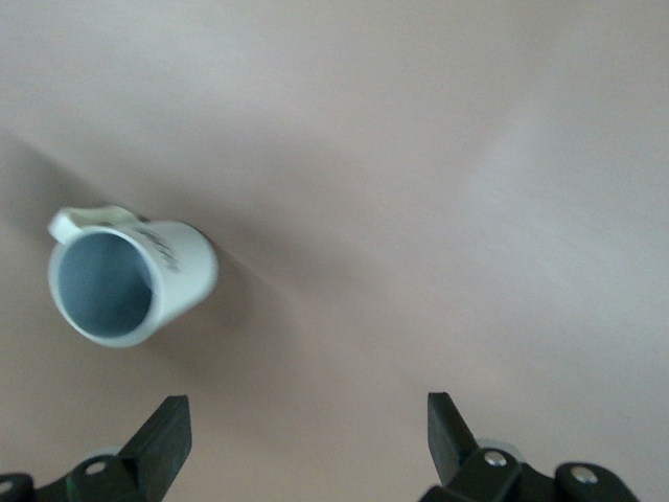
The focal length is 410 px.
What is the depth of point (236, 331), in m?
0.364
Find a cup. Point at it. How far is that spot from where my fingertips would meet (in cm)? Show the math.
Where the fingertips would meet: at (310, 400), depth ≈ 16.4 cm
Cup: at (127, 274), depth ≈ 32.8 cm
Ahead = object depth - fingertip depth = 32.8 - 16.4 = 16.4 cm
Right of the fingertips ≈ -16.1 cm
Down from the fingertips ≈ -4.2 cm
Straight-line distance = √(ahead² + right² + down²) = √(16.4² + (-16.1)² + (-4.2)²) = 23.4 cm
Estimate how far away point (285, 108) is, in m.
0.327
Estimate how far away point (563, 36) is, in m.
0.294
